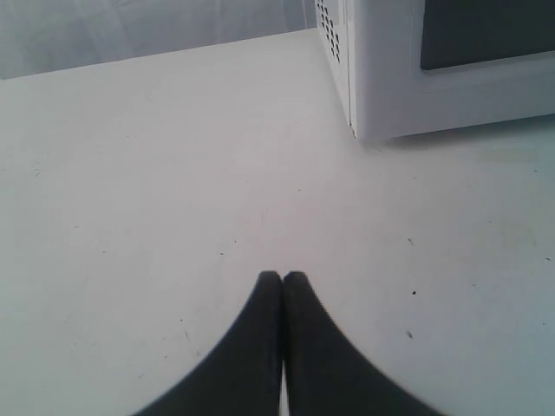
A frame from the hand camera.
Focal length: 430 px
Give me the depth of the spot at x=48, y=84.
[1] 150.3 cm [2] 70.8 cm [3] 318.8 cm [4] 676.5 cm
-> [2] 70.8 cm
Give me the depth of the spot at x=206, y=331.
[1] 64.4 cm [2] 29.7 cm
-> [2] 29.7 cm
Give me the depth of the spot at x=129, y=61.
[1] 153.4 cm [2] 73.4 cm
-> [2] 73.4 cm
